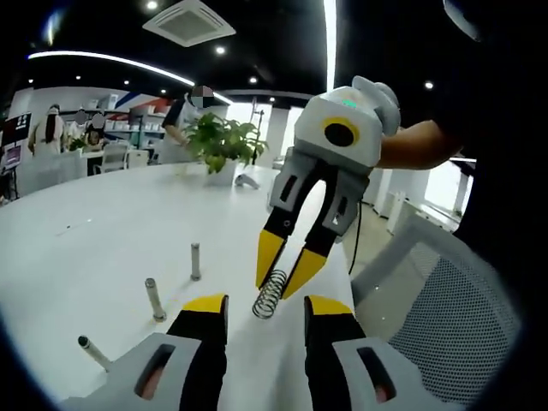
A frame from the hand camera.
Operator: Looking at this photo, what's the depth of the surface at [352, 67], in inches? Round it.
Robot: 88 in.
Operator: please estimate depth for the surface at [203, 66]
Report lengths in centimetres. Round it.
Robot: 302 cm.
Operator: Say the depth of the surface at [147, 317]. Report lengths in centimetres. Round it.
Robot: 14 cm.
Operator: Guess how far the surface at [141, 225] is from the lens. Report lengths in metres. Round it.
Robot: 0.32 m.
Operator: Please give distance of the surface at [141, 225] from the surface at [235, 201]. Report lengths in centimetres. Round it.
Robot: 33 cm.
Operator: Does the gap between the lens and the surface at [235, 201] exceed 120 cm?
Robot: No.
